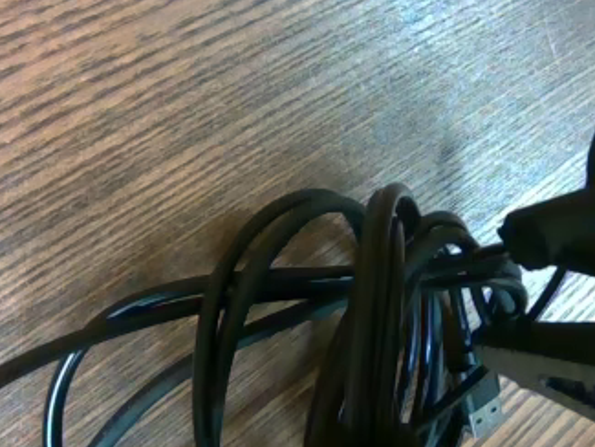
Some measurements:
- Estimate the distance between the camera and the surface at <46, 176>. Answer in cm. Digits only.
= 13.1
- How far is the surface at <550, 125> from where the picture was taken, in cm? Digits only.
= 18.8
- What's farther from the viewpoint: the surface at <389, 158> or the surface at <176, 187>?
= surface at <389, 158>
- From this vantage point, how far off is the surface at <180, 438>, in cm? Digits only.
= 15.0
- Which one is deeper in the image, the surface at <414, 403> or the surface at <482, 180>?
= surface at <482, 180>
